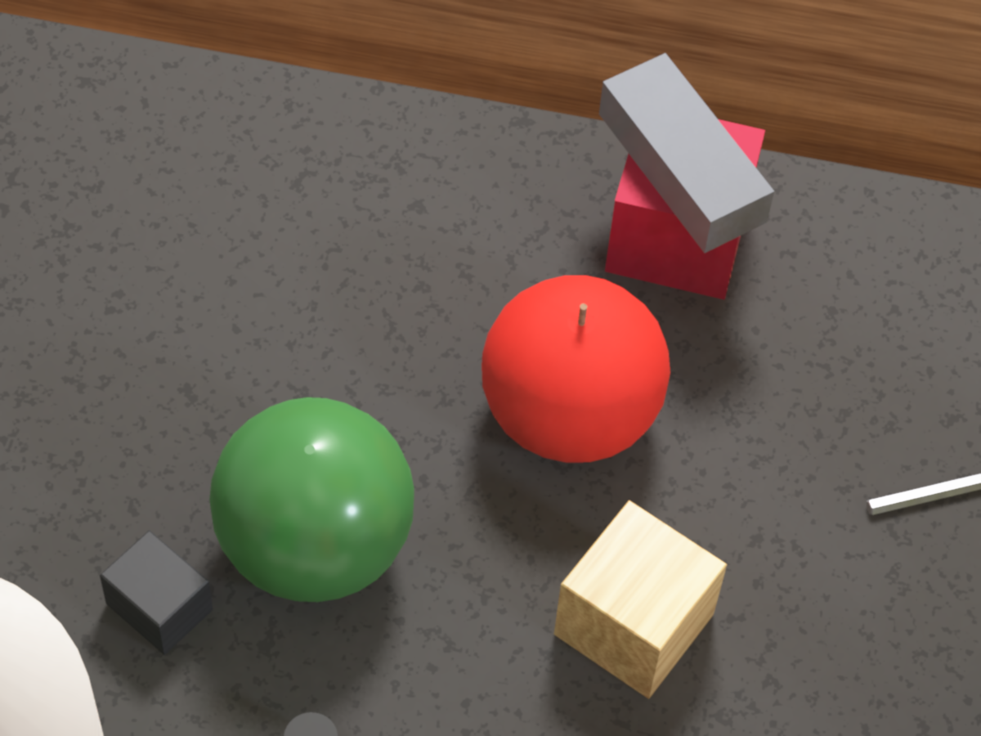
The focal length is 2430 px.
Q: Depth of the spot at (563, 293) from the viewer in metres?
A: 0.834 m
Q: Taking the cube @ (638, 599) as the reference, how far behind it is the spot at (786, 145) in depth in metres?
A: 0.397 m
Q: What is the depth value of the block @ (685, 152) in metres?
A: 0.859 m
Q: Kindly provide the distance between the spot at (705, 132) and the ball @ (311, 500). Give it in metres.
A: 0.201 m
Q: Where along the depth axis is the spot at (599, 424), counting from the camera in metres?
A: 0.825 m
